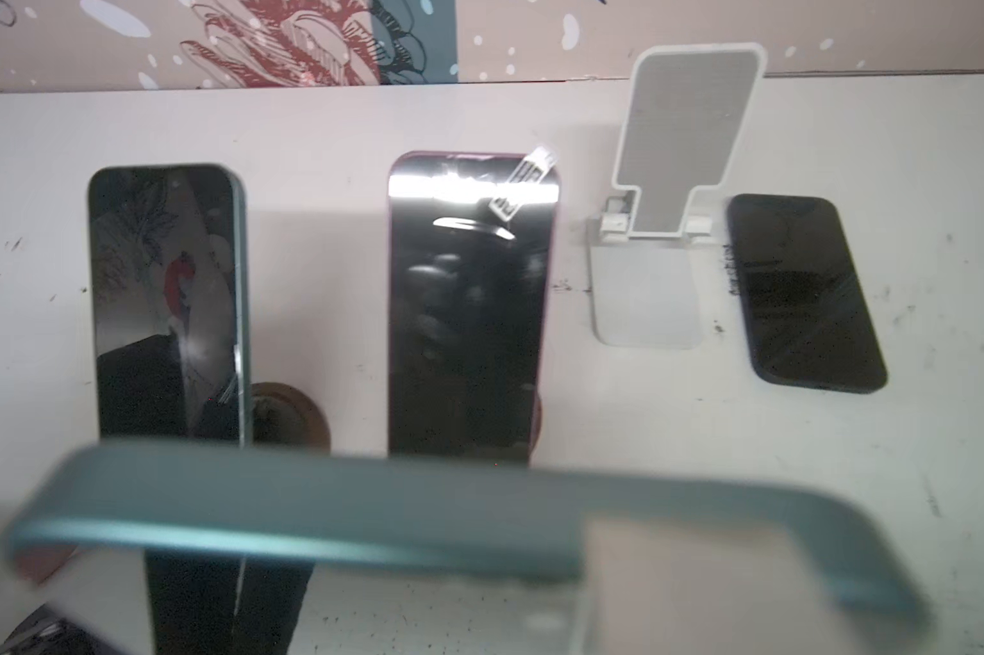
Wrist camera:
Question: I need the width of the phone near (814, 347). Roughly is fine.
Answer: 77 mm

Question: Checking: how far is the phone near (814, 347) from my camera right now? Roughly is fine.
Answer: 268 mm

